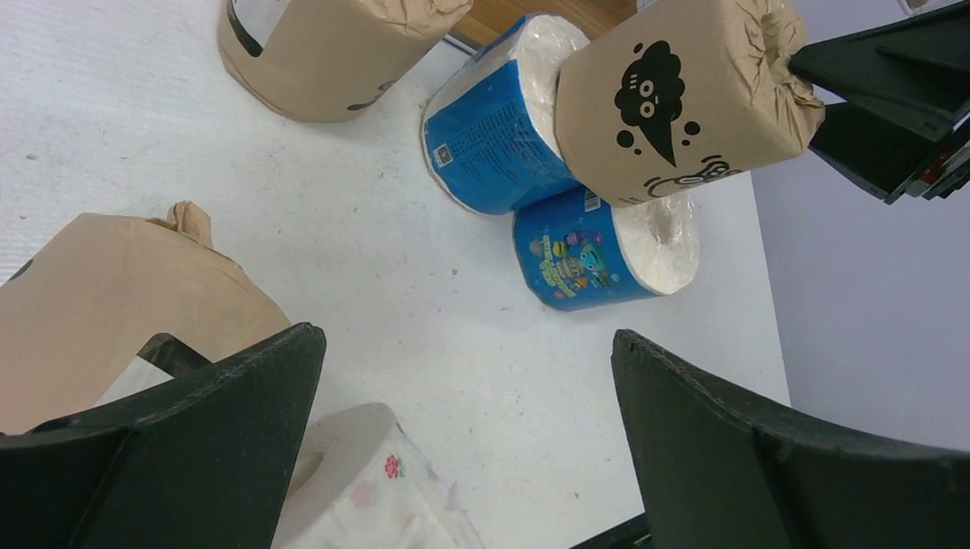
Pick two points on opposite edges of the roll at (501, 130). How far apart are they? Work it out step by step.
Physical size: about 12.5 cm
Edge pixels: (496, 212), (508, 31)
Size in the image = sqrt((508 - 496)^2 + (212 - 31)^2) = 181 px
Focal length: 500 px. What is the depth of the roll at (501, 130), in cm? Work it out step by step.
Depth = focal length * physical size / size in the image = 500 * 12.5 / 181 = 34.5 cm
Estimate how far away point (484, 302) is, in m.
0.38
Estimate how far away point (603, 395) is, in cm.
44.9
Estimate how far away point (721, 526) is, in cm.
8.1
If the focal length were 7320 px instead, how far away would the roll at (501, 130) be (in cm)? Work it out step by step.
Depth = focal length * physical size / size in the image = 7320 * 12.5 / 181 = 505.5 cm
